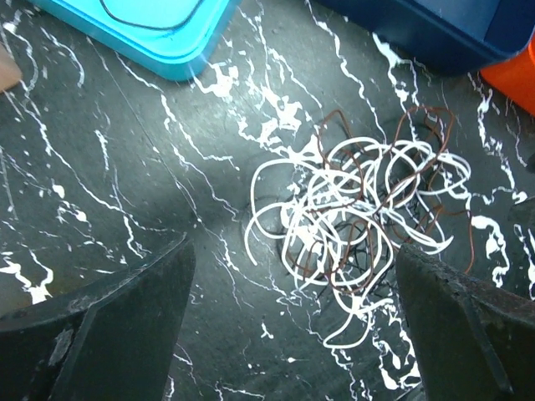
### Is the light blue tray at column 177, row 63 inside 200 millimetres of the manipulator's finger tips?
yes

